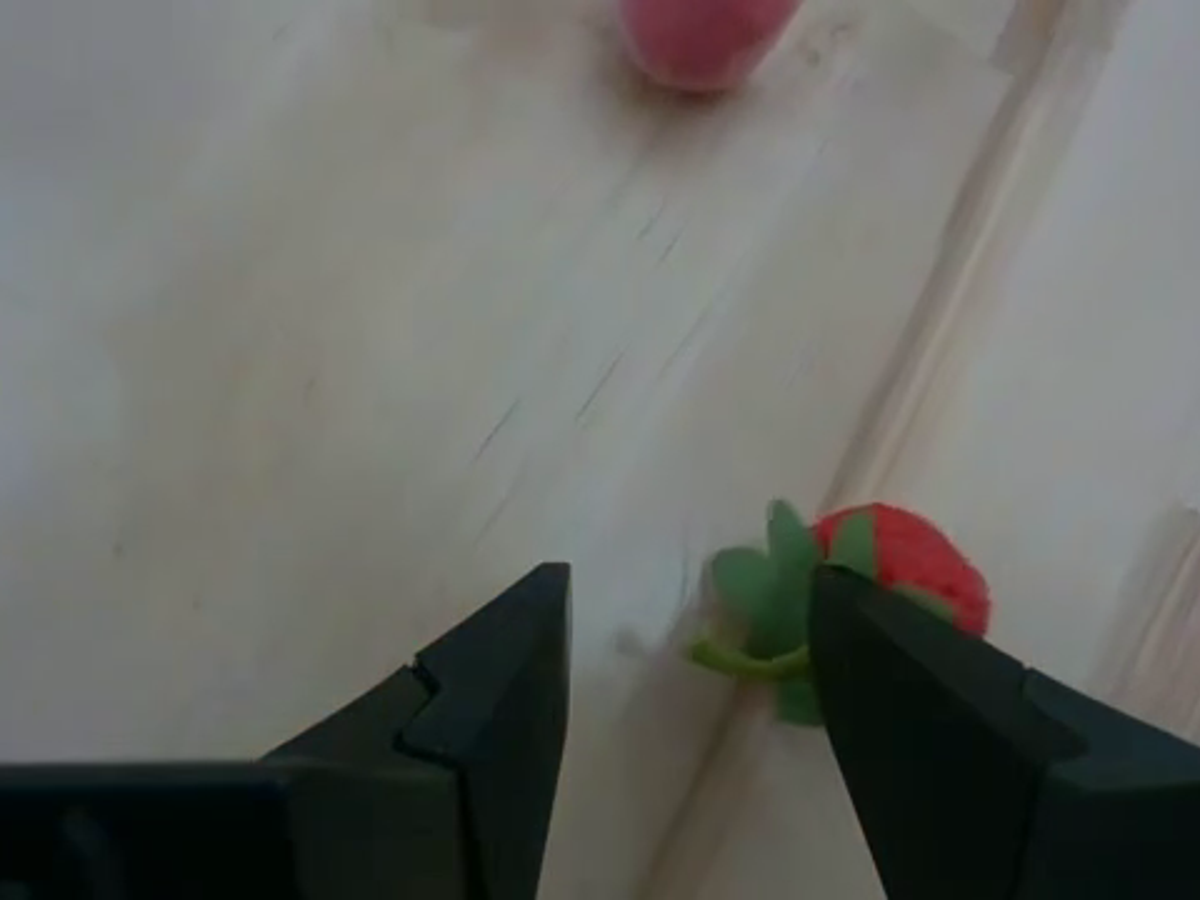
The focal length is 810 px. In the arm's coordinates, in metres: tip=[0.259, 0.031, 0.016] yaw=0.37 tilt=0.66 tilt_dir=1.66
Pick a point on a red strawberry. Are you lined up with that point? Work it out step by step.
Red strawberry: pixel (926, 563)
Going straight down, the gripper lands at: (669, 608)
Error right in the picture ≈ 0.033 m
Error up in the picture ≈ 0.004 m
Picture right, in the arm's axes = (cos(yaw), sin(yaw)) = (cos(0.37), sin(0.37)) = (0.932, 0.362)
Picture up, in the arm's axes = (-sin(yaw), cos(yaw)) = (-0.362, 0.932)
Move = error right × picture right + error up × picture up = 0.033 × (0.932, 0.362) + 0.004 × (-0.362, 0.932) = (0.029, 0.016) m
Goal = tip + move = (0.259, 0.031) + (0.029, 0.016) = (0.288, 0.047) m
Length of the move = √(0.029² + 0.016²) = 0.033 m
Lined up (within 0.02 m)? 0.033 ≥ 0.02, so no
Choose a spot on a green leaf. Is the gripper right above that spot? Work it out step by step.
Green leaf: pixel (743, 566)
Going straight down, the gripper lands at: (669, 608)
Error right in the picture ≈ 0.011 m
Error up in the picture ≈ 0.006 m
Picture right, in the arm's axes = (cos(yaw), sin(yaw)) = (cos(0.37), sin(0.37)) = (0.932, 0.362)
Picture up, in the arm's axes = (-sin(yaw), cos(yaw)) = (-0.362, 0.932)
Move = error right × picture right + error up × picture up = 0.011 × (0.932, 0.362) + 0.006 × (-0.362, 0.932) = (0.008, 0.010) m
Goal = tip + move = (0.259, 0.031) + (0.008, 0.010) = (0.267, 0.041) m
Length of the move = √(0.008² + 0.010²) = 0.013 m
Lined up (within 0.02 m)? 0.013 < 0.02, so yes
